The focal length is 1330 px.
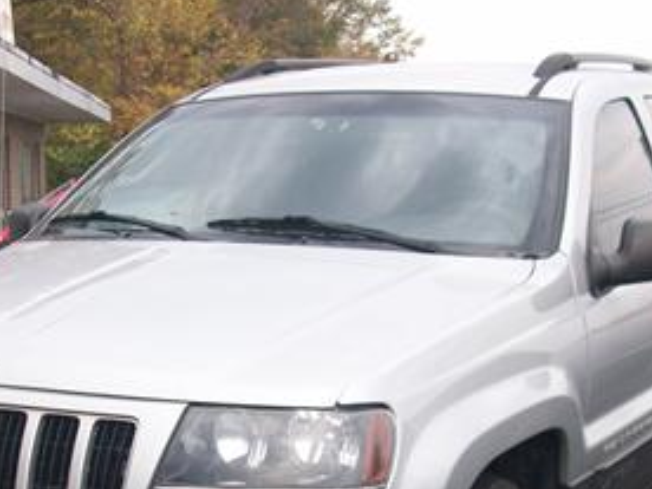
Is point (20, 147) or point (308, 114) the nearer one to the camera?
point (308, 114)

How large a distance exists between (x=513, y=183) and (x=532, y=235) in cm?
23

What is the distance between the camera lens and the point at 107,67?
1157 inches

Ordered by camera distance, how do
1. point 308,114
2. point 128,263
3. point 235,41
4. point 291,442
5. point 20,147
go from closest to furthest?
point 291,442
point 128,263
point 308,114
point 20,147
point 235,41

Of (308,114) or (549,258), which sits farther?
(308,114)

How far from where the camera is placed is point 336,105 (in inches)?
173

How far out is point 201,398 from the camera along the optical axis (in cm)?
272

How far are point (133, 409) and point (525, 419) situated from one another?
1.05 m

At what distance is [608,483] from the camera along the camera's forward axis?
396 centimetres

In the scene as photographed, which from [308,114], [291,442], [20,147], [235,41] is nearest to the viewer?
[291,442]

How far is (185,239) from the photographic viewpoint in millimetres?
3926

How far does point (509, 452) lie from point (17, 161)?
72.5ft

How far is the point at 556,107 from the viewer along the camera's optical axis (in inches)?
168

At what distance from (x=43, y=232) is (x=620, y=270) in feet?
6.07

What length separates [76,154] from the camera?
3652 centimetres

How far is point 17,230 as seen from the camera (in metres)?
4.81

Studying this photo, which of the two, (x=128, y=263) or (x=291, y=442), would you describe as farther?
(x=128, y=263)

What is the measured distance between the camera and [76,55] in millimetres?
27252

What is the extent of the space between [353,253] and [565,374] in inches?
26.1

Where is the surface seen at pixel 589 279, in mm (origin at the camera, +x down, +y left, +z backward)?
(104, -757, -3852)

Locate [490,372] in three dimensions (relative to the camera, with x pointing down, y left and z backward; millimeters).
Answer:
(306, -393, -3179)

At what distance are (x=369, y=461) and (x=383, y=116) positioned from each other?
1776 mm

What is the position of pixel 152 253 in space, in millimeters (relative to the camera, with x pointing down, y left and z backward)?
(27, 490, -3746)
